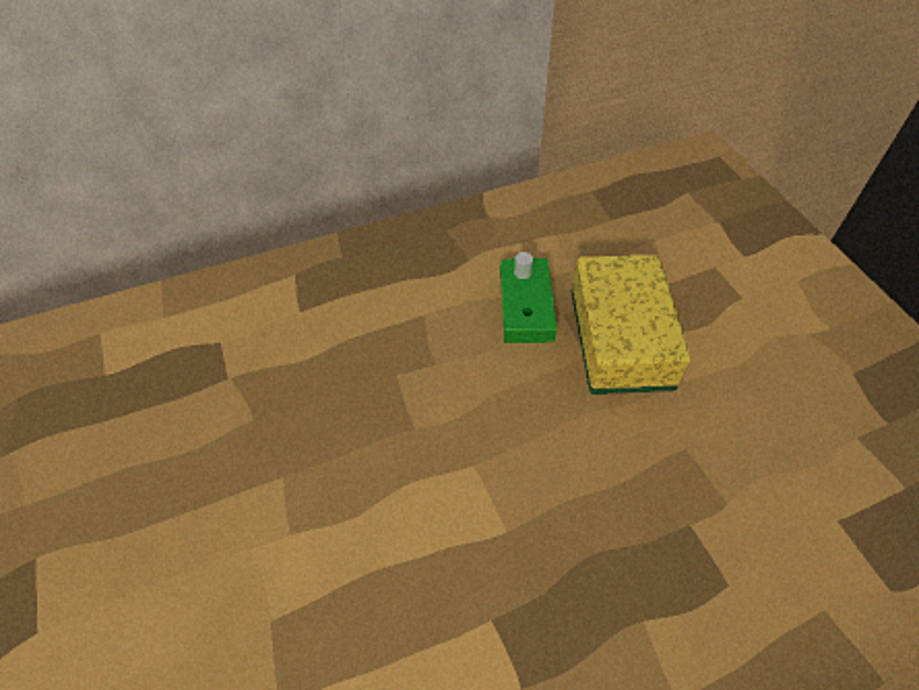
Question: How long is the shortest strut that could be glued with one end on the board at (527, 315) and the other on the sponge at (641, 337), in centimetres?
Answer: 1.6

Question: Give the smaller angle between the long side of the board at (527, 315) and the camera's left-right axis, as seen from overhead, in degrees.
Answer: 90

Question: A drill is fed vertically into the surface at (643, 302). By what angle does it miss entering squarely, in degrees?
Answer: 0

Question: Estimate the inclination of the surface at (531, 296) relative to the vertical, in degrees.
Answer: 90

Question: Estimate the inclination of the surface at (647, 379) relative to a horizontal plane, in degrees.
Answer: 90

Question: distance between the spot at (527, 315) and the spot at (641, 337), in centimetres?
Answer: 8.3

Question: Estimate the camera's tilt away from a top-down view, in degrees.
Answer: 35

